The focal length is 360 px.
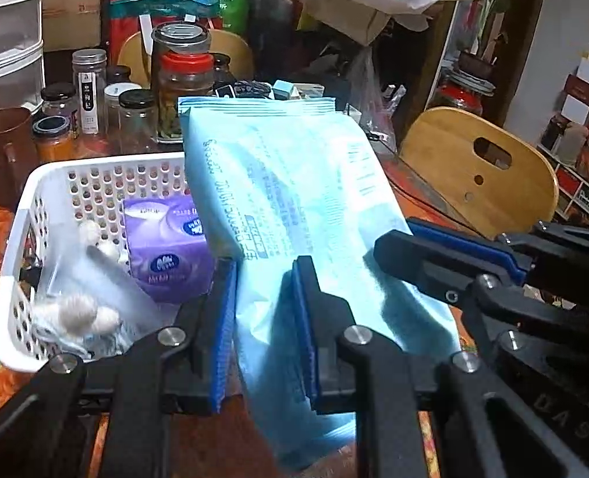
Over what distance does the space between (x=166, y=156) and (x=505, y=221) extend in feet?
2.386

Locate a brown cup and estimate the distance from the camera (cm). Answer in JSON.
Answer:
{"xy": [4, 155], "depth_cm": 31.8}

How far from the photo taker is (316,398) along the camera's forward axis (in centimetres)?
7.3

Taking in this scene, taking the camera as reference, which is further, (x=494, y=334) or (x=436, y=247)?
(x=436, y=247)

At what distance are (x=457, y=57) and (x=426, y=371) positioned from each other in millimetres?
2496

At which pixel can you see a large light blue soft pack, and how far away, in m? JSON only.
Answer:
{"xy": [295, 202], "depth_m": 0.140}

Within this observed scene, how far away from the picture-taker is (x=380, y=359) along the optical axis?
0.076 meters

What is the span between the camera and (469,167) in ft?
2.512

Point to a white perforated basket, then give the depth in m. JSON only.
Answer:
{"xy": [39, 213], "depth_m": 0.252}

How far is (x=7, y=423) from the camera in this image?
4.7 centimetres

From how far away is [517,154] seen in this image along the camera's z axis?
0.670 metres

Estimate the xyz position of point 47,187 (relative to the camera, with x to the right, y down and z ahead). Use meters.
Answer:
(-0.220, -0.038, 0.264)

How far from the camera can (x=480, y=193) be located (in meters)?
0.767

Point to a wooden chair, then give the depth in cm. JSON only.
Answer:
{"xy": [482, 167], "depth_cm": 74.7}

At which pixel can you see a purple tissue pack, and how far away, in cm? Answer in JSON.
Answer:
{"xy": [167, 242], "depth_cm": 25.9}

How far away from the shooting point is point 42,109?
0.424 m

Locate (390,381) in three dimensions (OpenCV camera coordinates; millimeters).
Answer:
(20, 30, 69)

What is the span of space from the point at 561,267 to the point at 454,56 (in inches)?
95.35

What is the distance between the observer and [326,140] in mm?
159

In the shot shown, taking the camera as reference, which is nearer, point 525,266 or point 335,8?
point 525,266

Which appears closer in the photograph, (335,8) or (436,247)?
(436,247)

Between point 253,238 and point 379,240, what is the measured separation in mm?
50
